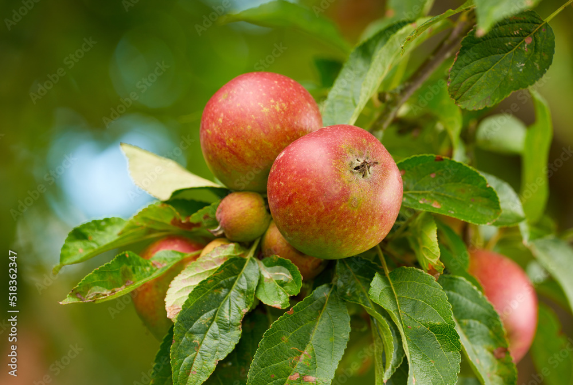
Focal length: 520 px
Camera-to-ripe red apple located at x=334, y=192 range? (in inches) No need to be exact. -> Approximately 9 inches.
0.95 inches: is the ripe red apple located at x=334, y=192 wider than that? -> Yes.
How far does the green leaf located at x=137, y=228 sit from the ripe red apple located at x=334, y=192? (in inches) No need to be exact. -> Approximately 5 inches.
